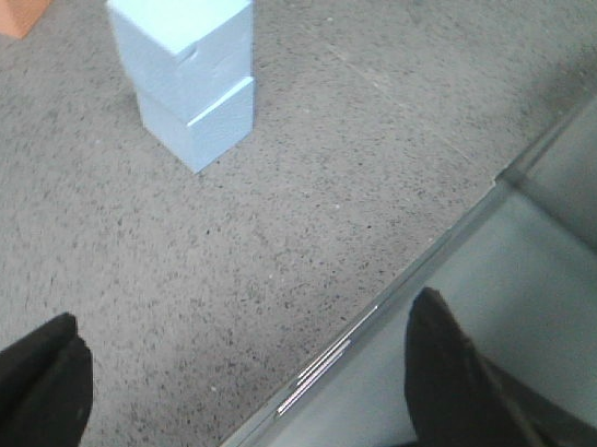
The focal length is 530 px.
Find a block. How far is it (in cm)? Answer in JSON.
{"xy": [185, 49], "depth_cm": 29.4}
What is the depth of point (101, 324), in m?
0.34
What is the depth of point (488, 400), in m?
0.08
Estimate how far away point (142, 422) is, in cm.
31.6
